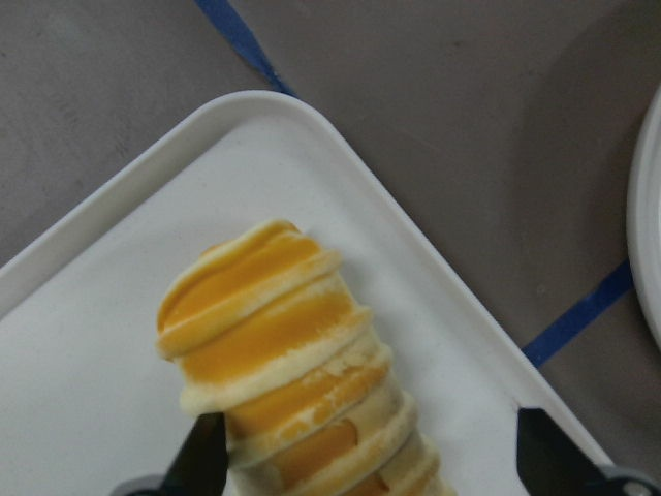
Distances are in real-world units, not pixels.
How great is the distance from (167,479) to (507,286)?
13.6 cm

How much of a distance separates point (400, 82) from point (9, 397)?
0.603 ft

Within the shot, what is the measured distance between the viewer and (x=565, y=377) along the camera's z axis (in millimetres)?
188

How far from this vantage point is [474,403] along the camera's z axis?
0.599 feet

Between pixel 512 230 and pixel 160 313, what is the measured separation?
0.132 metres

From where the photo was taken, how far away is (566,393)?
188 mm

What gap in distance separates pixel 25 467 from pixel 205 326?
0.098 m

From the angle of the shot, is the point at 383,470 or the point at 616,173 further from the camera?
the point at 616,173

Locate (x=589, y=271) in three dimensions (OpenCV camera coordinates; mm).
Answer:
(101, 9, 189)

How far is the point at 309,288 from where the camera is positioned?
144 millimetres

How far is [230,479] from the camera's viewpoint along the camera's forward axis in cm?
16.0

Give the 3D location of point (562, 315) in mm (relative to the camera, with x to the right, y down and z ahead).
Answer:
(90, 27, 188)

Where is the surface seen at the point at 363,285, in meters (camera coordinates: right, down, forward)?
(0.011, 0.014, 0.180)

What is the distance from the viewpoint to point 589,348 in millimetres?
189

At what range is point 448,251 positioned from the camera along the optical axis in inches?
7.30

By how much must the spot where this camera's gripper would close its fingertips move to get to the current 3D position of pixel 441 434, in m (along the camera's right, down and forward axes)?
(0.029, 0.013, 0.021)

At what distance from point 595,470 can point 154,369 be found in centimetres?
14.1

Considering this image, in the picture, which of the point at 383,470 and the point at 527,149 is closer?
the point at 383,470

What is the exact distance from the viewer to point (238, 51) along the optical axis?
7.09 inches

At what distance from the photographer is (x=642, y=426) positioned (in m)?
0.190

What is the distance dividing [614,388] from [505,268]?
2.56 inches

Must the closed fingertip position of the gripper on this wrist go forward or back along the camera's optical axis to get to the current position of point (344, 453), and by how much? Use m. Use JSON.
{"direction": "back", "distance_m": 0.023}

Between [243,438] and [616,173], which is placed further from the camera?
[616,173]

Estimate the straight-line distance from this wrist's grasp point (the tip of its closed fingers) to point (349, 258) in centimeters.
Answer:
5.7

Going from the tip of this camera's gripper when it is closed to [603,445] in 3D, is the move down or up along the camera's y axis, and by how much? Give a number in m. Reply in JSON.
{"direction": "down", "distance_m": 0.020}
